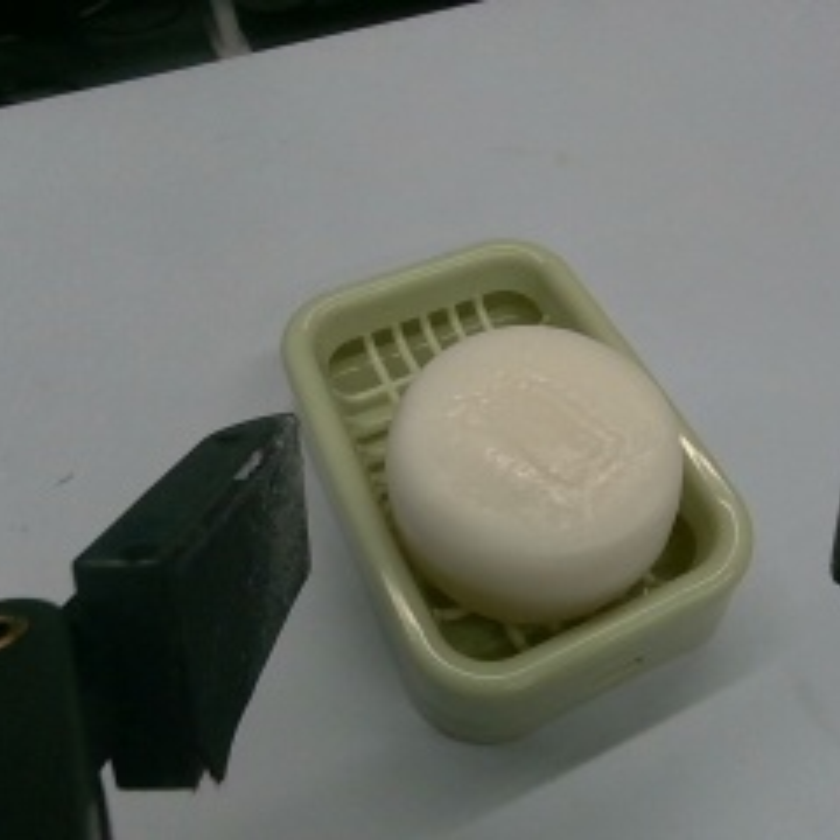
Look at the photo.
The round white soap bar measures 6.3 cm across.
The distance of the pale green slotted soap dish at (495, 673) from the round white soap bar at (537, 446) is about 4.7 cm.
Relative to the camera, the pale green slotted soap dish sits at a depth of 15.3 cm.
